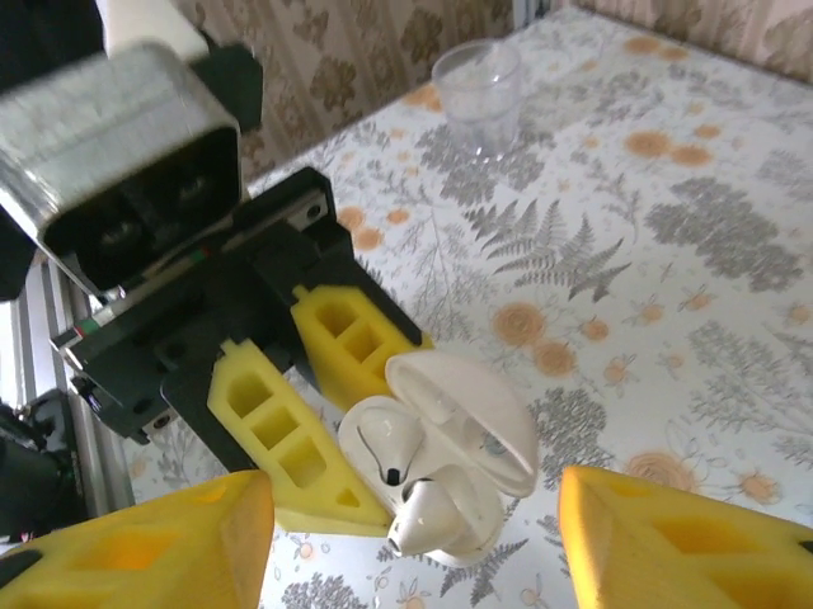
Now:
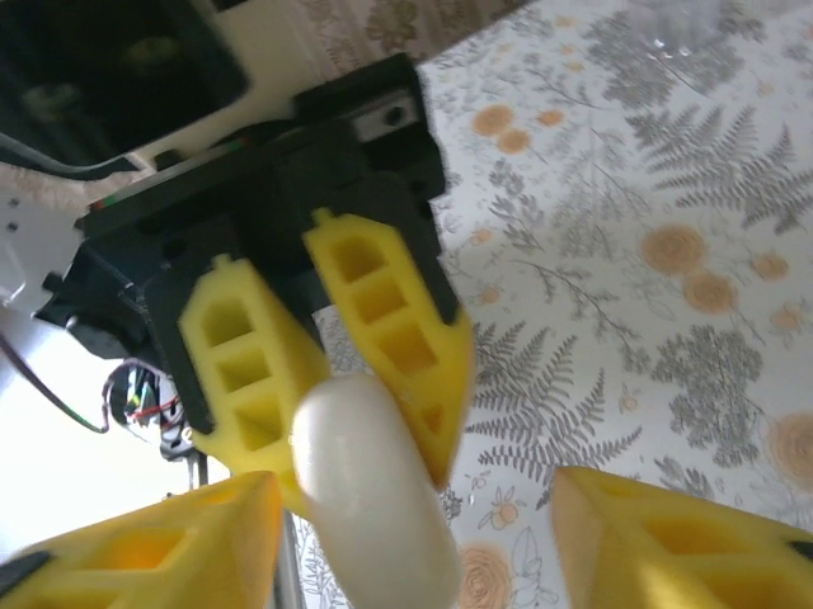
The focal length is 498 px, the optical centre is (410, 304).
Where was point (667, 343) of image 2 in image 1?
[528, 409]
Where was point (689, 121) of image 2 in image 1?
[511, 213]
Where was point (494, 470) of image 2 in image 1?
[395, 564]
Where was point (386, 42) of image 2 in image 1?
hidden
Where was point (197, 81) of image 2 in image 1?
moved
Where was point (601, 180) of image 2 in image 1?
[450, 269]
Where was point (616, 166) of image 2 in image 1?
[460, 256]
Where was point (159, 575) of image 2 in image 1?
on the gripper
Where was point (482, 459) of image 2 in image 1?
[380, 557]
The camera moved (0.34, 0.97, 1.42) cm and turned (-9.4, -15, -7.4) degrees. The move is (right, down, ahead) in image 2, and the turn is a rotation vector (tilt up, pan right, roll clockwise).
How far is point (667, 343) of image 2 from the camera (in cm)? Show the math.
In image 1: (528, 409)
Lens distortion: small
Without the rotation = (528, 409) rotated by (9.4, 15, 7.4) degrees = (662, 356)
Parallax in y = 356 - 343 = 13 px
Pixels from centre = 356 - 304 = 52 px
Depth = (focal length × move down - pixels from centre × move ahead) / parallax = (498 × 0.97 - 52 × 1.42) / 13 = (483.06 - 73.84) / 13 = 409.22 / 13 = 31.5 cm
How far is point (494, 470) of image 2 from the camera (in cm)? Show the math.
In image 1: (395, 564)
Lens distortion: small
Without the rotation = (395, 564) rotated by (9.4, 15, 7.4) degrees = (497, 475)
Parallax in y = 475 - 470 = 5 px, too small to triangulate
Depth ≈ 31.3 cm
